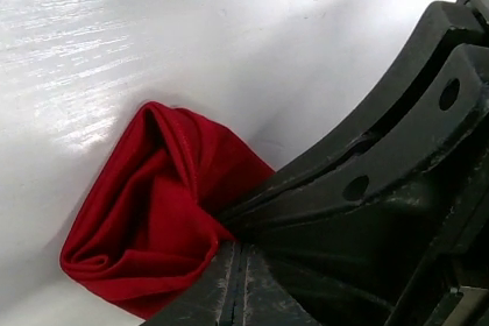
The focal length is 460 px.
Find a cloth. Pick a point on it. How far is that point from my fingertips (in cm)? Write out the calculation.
Where the fingertips would meet: at (242, 249), depth: about 14.9 cm
Cloth: at (144, 236), depth: about 15.3 cm
Forward = object depth - fingertip depth = 15.3 - 14.9 = 0.4 cm
Right of the fingertips: about -3.3 cm
Down from the fingertips: about -0.4 cm
Distance = sqrt(forward^2 + right^2 + down^2) = sqrt(0.4^2 + (-3.3)^2 + (-0.4)^2) = 3.3 cm
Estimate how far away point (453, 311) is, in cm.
12.5
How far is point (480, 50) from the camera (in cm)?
10.1
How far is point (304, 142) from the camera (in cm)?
20.5
